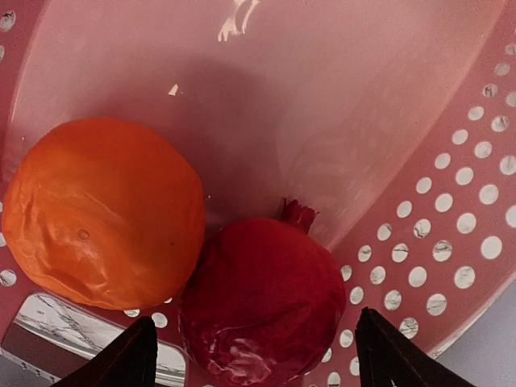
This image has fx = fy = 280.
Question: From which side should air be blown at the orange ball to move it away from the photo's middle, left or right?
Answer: right

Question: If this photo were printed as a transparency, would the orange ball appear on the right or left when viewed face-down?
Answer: right

